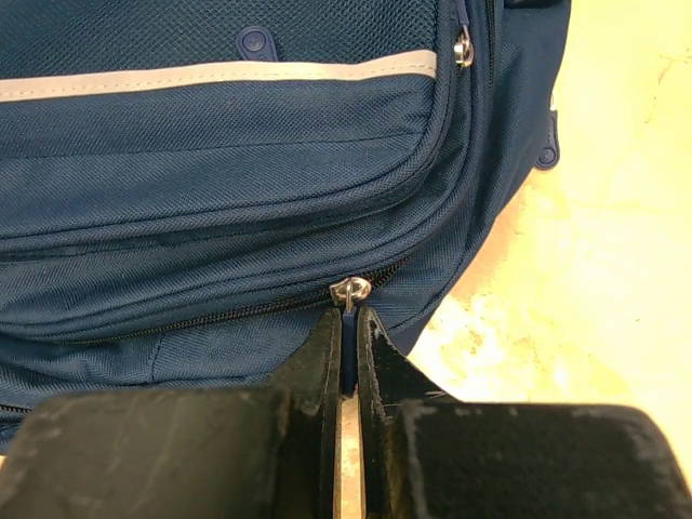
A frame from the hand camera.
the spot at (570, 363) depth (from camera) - 22.2 centimeters
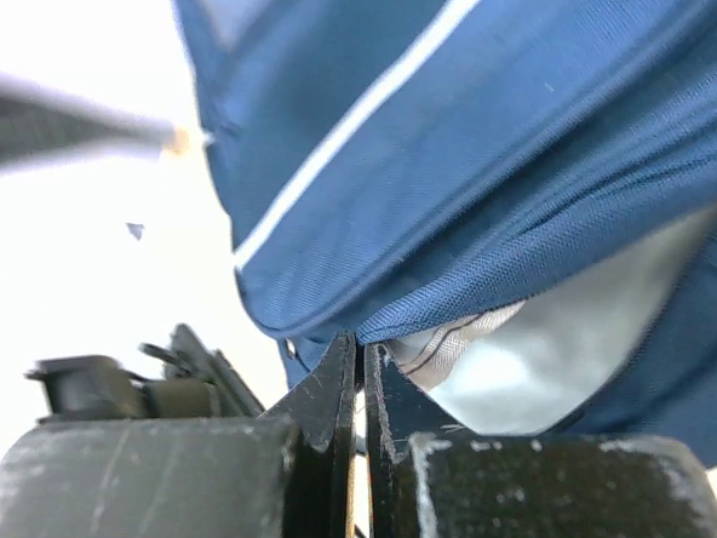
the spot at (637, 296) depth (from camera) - 17.5 centimeters
